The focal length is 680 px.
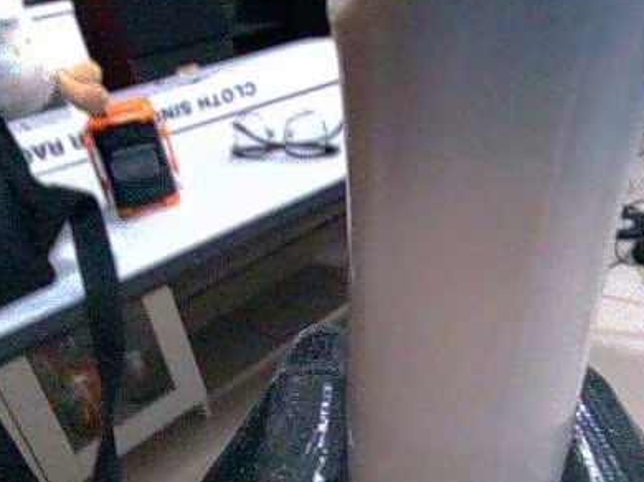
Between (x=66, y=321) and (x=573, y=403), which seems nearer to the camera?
(x=573, y=403)

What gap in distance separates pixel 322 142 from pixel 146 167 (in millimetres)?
168

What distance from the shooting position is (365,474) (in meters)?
0.062

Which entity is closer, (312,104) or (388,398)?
(388,398)

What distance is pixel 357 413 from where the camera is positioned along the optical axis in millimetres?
61

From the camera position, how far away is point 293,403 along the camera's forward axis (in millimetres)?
68

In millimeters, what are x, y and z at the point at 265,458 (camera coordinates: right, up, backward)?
(-5, -20, -63)

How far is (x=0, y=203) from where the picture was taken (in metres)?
0.439

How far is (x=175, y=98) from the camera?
0.870 meters

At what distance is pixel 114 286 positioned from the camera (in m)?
0.449

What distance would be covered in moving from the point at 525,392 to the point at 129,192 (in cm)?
55.5

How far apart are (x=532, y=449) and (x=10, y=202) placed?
44.7 centimetres

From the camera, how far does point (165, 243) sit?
51.2 centimetres

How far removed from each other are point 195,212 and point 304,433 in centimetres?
51.3

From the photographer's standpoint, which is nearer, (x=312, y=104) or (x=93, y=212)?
(x=93, y=212)

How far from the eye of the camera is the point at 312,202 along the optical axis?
55.5 centimetres

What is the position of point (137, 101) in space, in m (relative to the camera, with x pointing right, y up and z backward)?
(-0.159, 0.120, -0.609)
